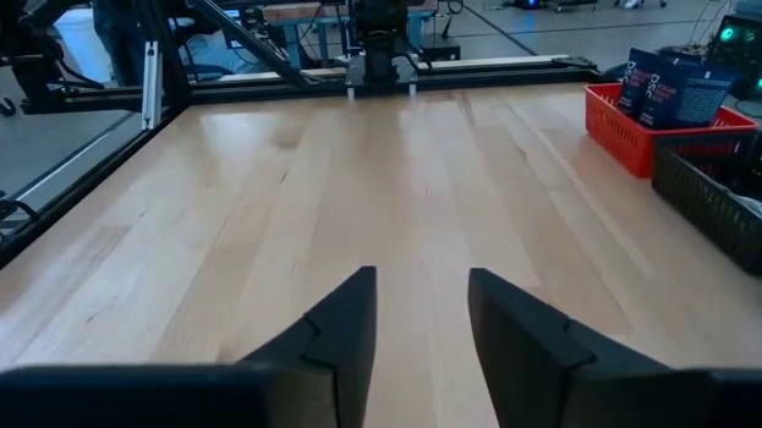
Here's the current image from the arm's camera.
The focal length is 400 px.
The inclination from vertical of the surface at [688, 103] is 6 deg.
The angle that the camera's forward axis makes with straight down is 55 deg.
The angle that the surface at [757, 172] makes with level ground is 76 deg.
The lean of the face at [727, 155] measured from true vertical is 12 deg.
